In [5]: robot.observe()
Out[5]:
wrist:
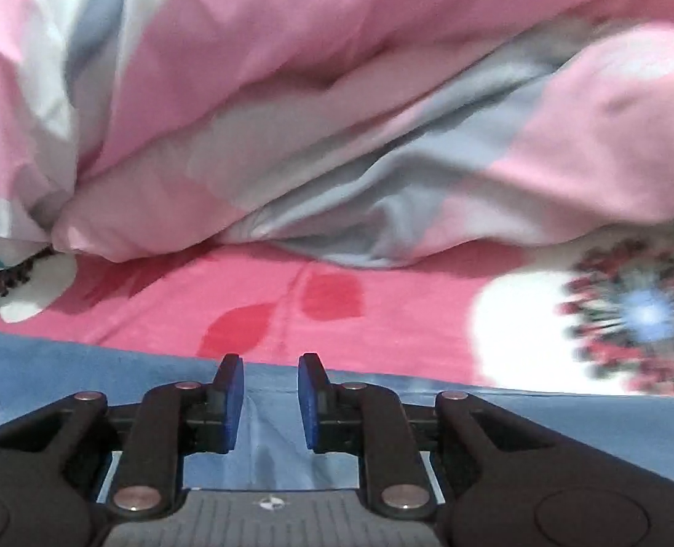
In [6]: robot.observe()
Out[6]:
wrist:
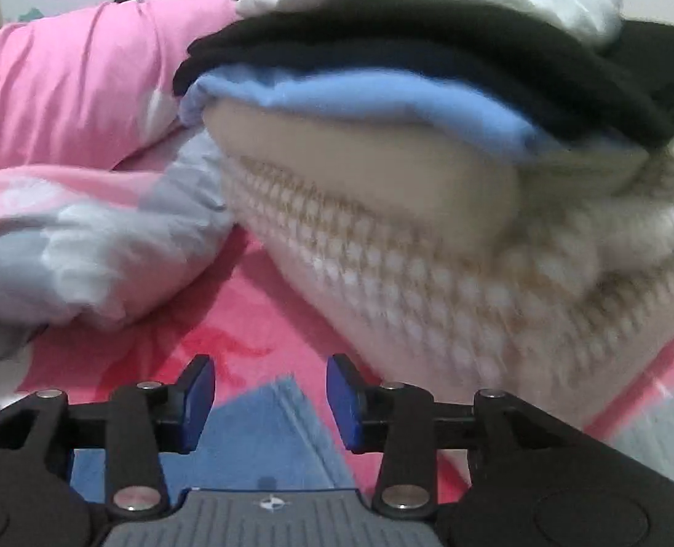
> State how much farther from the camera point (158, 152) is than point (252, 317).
about 6.7 centimetres
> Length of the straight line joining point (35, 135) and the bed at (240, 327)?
about 23.3 centimetres
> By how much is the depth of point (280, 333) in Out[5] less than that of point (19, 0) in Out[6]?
109.3 centimetres
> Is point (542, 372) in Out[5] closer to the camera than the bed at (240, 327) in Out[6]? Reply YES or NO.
YES
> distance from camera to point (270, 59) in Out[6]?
about 14.8 centimetres
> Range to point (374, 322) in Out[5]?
about 30.3 centimetres
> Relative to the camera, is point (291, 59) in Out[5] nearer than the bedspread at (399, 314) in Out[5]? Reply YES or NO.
YES
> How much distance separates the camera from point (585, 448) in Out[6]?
about 6.8 centimetres
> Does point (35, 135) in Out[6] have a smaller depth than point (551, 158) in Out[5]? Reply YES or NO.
NO
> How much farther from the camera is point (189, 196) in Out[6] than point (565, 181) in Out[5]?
7.8 centimetres
